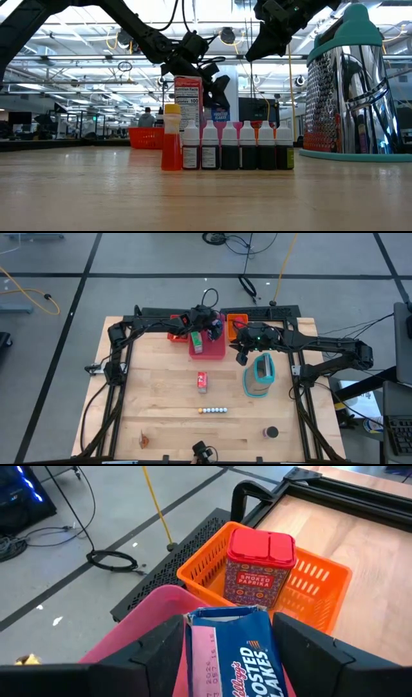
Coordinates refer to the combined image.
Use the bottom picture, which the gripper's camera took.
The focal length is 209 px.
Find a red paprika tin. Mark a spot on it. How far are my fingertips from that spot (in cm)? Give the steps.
Where the fingertips would meet: at (227, 619), depth: about 11.0 cm
Red paprika tin: at (260, 568), depth: about 19.9 cm
Ahead = object depth - fingertip depth = 19.9 - 11.0 = 8.9 cm
Right of the fingertips: about 4.0 cm
Down from the fingertips: about -3.4 cm
Distance = sqrt(ahead^2 + right^2 + down^2) = sqrt(8.9^2 + 4.0^2 + (-3.4)^2) = 10.3 cm
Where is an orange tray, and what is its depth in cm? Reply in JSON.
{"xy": [315, 571], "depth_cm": 23.5}
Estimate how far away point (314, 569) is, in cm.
23.4
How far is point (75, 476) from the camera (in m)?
2.193
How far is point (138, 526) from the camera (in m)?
1.670
